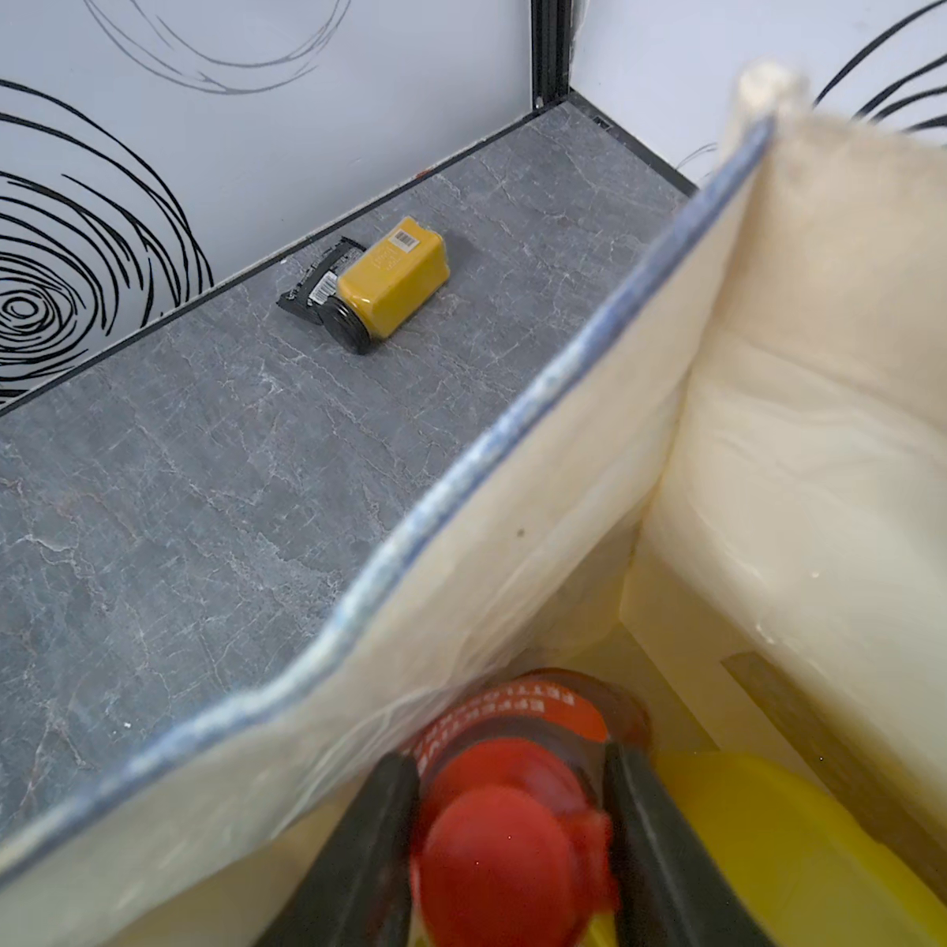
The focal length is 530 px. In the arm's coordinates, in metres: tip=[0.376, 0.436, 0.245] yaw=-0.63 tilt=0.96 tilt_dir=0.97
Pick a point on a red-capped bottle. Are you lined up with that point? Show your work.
Red-capped bottle: at (505, 854)
Spot straight below the gripper: (511, 773)
Gap right in the image ~ 0.000 m
Gap up in the image ~ -0.009 m
Image right, in the arm's axes = (cos(yaw), sin(yaw)) = (cos(-0.63), sin(-0.63)) = (0.808, -0.589)
Image up, in the arm's axes = (-sin(yaw), cos(yaw)) = (0.589, 0.808)
Move = gap right * image right + gap up * image up = 0.000 * (0.808, -0.589) + (-0.009) * (0.589, 0.808) = (-0.005, -0.007) m
New position = tip + move = (0.376, 0.436) + (-0.005, -0.007) = (0.371, 0.429) m
Length of the move = sqrt((-0.005)**2 + (-0.007)**2) = 0.009 m
Lined up (within 0.02 m)? 0.009 < 0.02, so yes
